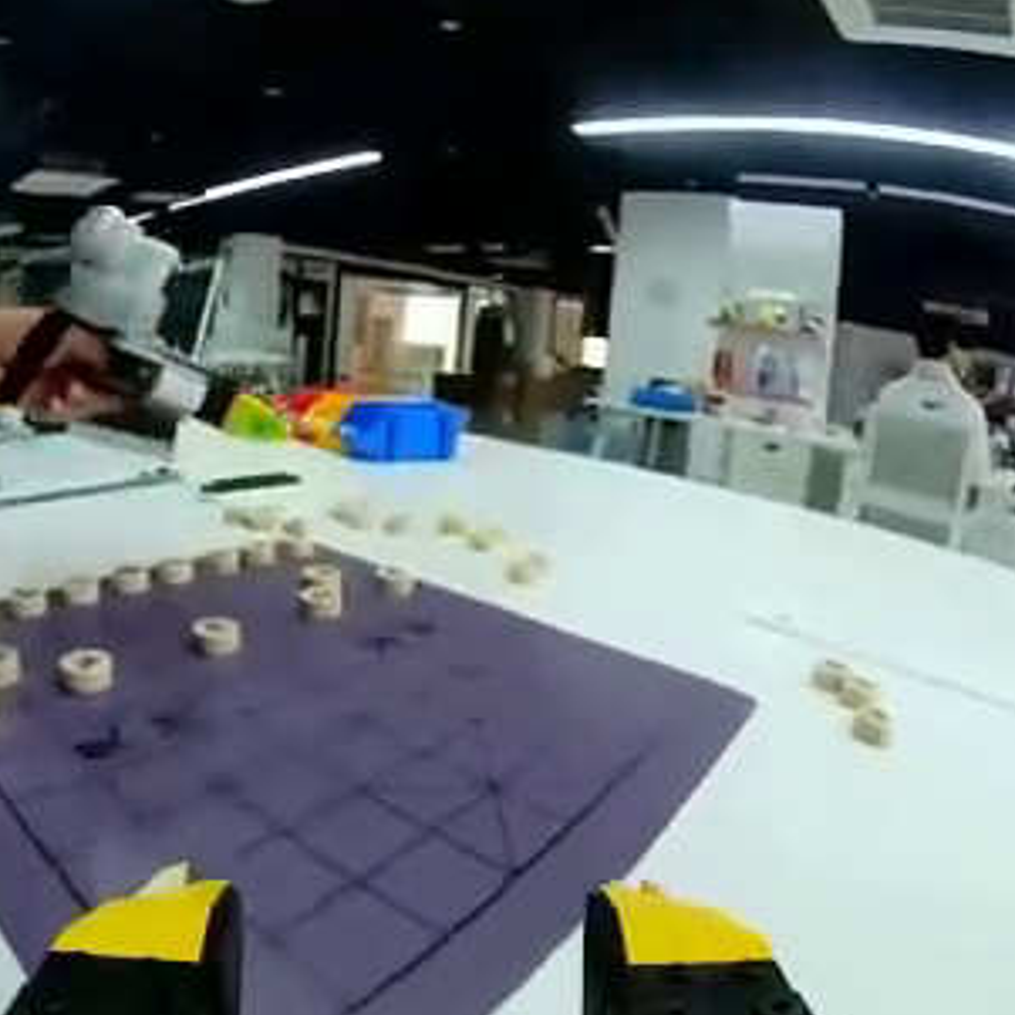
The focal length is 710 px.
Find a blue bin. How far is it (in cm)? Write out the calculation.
Position in the image: (382, 429)
Endpoints: (342, 431), (463, 431)
Size in pixels = 463 - 342 = 121 px
True size ~ 18.6 cm
Distance = focal length * true size / size in pixels = 710 * 18.6 / 121 = 109.1 cm
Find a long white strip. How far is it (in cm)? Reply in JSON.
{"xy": [902, 133], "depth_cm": 262.4}
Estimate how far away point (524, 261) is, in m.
5.348
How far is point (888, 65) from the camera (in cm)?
208.5
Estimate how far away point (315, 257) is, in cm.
532.4
